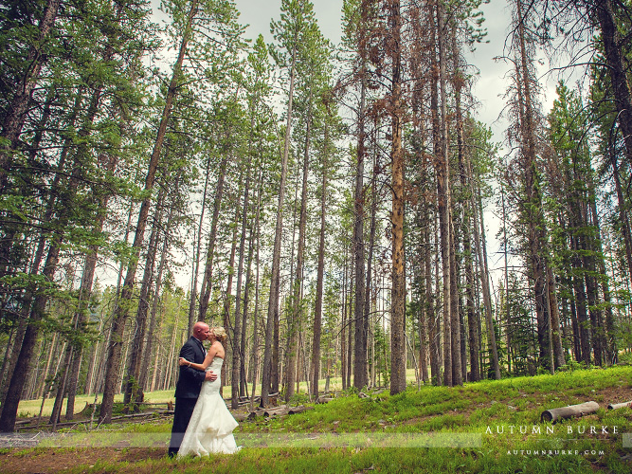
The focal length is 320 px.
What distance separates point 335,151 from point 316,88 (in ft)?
11.8

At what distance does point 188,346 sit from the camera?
5.76 metres

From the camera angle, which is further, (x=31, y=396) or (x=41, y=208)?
(x=31, y=396)

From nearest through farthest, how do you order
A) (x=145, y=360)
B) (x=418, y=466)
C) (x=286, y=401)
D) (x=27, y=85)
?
(x=418, y=466) → (x=27, y=85) → (x=286, y=401) → (x=145, y=360)

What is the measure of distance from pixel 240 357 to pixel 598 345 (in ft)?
67.7

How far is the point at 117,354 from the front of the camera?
391 inches

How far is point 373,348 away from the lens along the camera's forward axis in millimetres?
34190

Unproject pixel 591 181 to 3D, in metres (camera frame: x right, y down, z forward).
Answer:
(15.15, -3.05, 17.40)

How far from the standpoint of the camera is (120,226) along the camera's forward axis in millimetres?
13203

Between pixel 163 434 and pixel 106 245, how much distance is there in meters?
5.02

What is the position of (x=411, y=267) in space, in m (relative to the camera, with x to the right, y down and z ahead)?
(5.85, 1.88, 19.33)

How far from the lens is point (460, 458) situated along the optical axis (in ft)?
15.1

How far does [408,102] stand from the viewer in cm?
1057

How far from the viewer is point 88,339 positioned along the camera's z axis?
28.8ft

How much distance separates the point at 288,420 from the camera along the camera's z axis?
926cm

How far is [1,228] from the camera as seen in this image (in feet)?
32.7

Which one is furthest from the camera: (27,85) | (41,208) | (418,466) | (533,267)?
(533,267)

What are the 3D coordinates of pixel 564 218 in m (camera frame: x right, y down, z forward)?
(17.69, -1.32, 22.55)

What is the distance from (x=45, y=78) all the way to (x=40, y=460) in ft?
26.8

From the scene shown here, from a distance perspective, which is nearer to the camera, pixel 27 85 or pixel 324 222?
pixel 27 85

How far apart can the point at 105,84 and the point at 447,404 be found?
43.3ft

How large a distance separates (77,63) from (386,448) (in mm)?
11216

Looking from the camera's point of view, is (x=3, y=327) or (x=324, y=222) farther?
(x=324, y=222)
